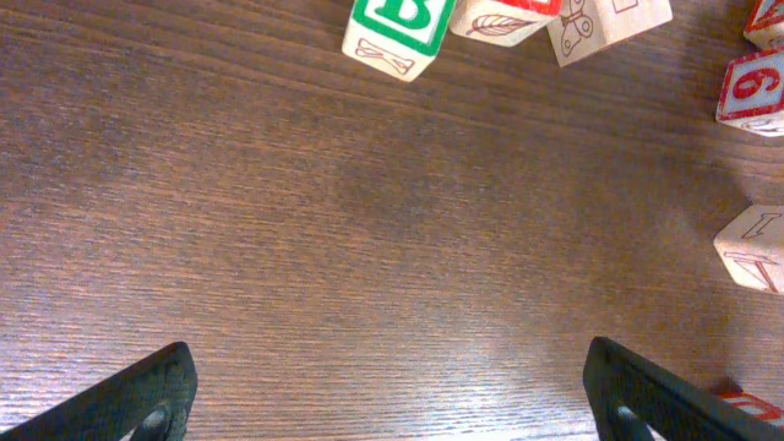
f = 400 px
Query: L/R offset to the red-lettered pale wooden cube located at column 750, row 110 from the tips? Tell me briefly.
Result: 157 millimeters right, roughly.
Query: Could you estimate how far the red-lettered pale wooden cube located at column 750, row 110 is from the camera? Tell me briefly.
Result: Somewhere near 173 millimeters.
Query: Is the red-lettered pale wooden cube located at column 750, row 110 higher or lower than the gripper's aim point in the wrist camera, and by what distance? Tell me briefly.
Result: Looks like 40 millimeters up.
